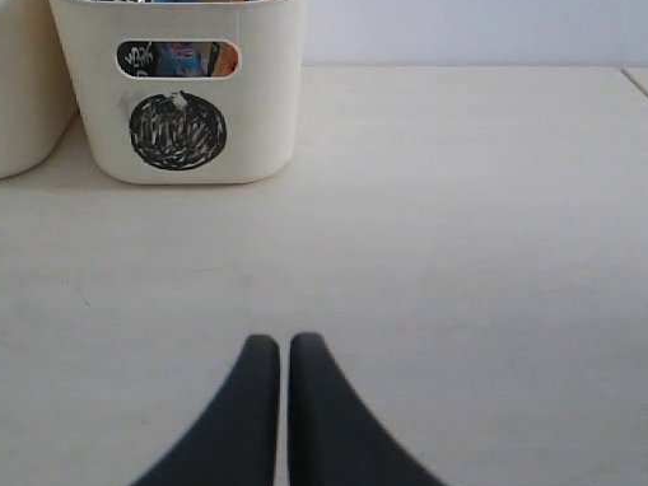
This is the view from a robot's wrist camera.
Question: Is the point at x=511, y=191 nearer to the point the photo was taken from than the point at x=145, y=341?
[1] No
[2] Yes
Answer: 1

Question: Range to the point at x=490, y=347?
[1] 221 millimeters
[2] 137 millimeters
[3] 358 millimeters
[4] 85 millimeters
Answer: 3

Question: i need the depth for the point at x=65, y=308
[1] 366 millimeters
[2] 235 millimeters
Answer: 1

Question: Camera-to-point at x=381, y=300 range?
[1] 1686 millimeters
[2] 382 millimeters
[3] 803 millimeters
Answer: 2

